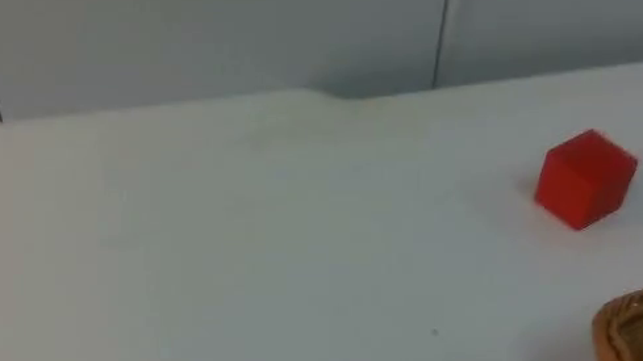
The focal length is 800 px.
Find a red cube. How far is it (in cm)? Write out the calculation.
Position in the image: (587, 172)
Endpoints: (558, 217), (610, 140)
Apparent size = √((610 - 558)² + (217 - 140)²) = 93 px
True size ≈ 6.8 cm
Distance = focal length · true size / apparent size = 800 · 6.8 / 93 = 58.5 cm
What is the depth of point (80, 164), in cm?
67.3
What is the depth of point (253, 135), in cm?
70.2
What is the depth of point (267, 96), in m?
0.745
